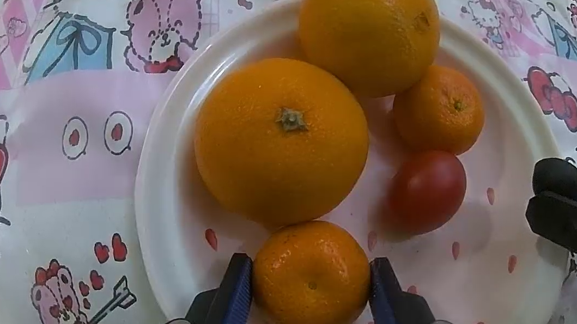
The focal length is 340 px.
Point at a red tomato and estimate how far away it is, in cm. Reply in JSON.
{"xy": [426, 193], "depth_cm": 12.9}
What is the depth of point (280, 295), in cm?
10.4
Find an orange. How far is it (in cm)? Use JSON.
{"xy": [368, 25], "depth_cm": 10.9}
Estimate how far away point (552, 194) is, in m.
0.11
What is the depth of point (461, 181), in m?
0.13
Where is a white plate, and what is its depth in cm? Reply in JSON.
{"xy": [484, 271], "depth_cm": 14.5}
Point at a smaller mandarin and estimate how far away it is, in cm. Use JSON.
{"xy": [438, 114], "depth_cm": 13.5}
